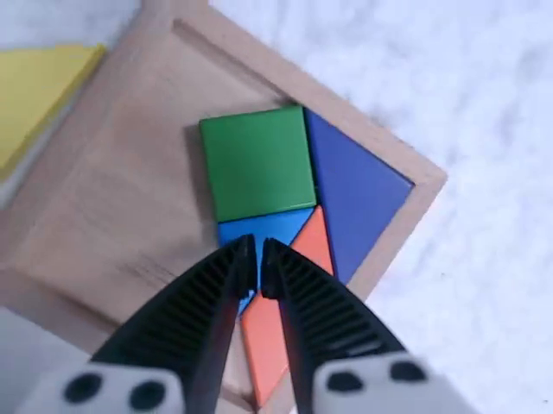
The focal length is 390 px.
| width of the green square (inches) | 1.4 |
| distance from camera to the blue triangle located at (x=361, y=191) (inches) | 5.4 |
